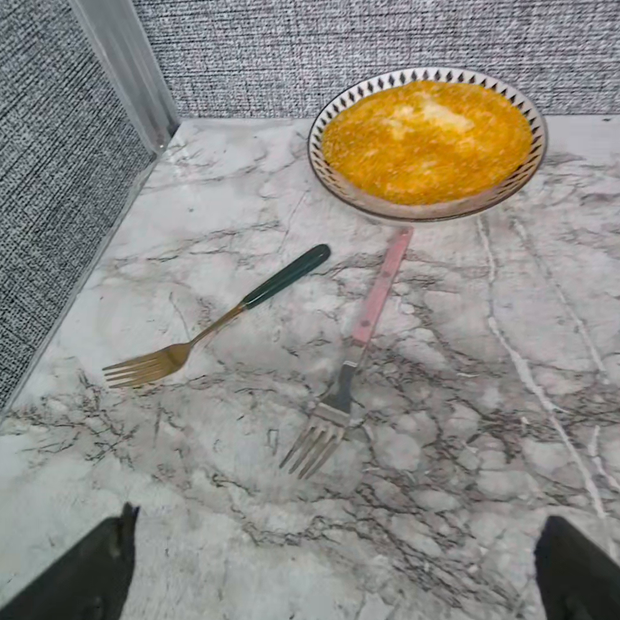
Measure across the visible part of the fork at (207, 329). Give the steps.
Actual size ≈ 17.4 cm
Opposite edges: (109, 387), (313, 269)
Size in pixels = √((313 − 109)² + (387 − 269)²) = 236 px
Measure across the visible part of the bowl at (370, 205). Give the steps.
Actual size ≈ 20.0 cm
Opposite edges: (308, 152), (546, 136)
Size in pixels = √((546 − 308)² + (152 − 136)²) = 239 px
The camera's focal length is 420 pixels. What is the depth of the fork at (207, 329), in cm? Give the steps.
Distance from the camera = focal length × actual size ÷ size in pixels = 420 × 17.4 ÷ 236 = 31.0 cm
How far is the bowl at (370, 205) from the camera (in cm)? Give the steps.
Distance from the camera = focal length × actual size ÷ size in pixels = 420 × 20.0 ÷ 239 = 35.1 cm
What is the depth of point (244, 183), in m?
0.416
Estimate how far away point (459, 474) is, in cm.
24.5
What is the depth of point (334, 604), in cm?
21.8
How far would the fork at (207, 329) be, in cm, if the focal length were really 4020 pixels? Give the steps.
Distance from the camera = focal length × actual size ÷ size in pixels = 4020 × 17.4 ÷ 236 = 296.4 cm
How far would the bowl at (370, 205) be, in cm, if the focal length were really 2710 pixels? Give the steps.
Distance from the camera = focal length × actual size ÷ size in pixels = 2710 × 20.0 ÷ 239 = 226.8 cm
